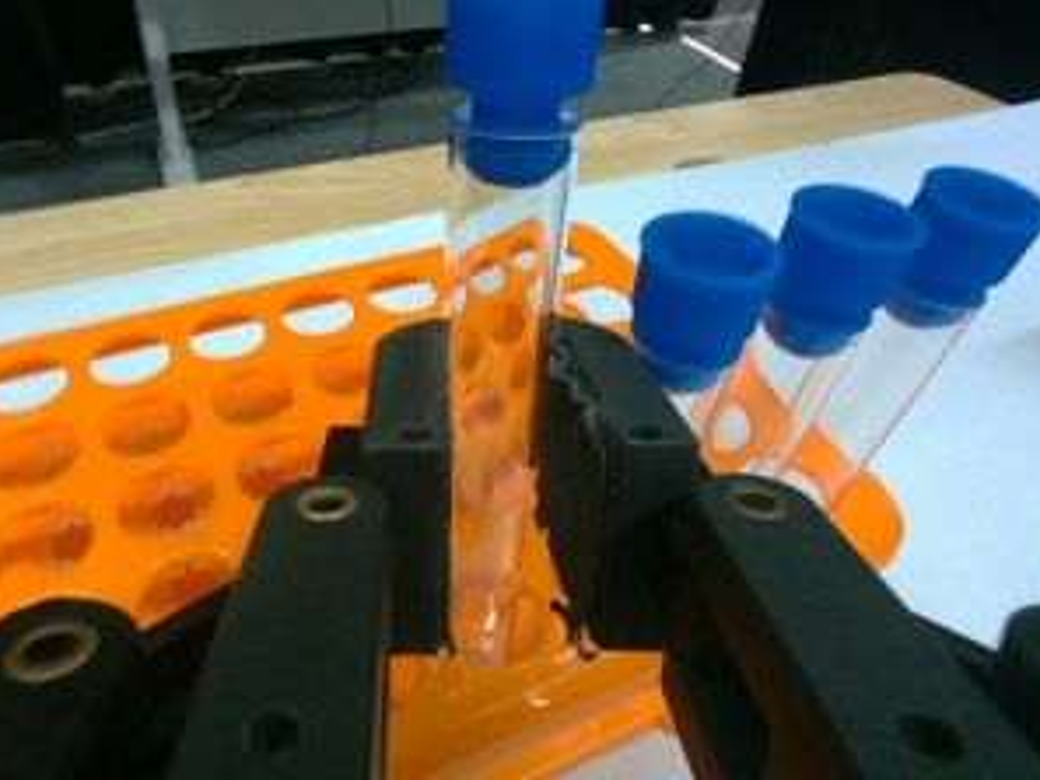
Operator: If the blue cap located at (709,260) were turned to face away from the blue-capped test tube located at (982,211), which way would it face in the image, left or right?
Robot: left
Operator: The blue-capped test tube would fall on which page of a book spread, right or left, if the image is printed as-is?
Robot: right
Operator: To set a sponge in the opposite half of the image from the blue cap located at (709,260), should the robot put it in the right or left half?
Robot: left
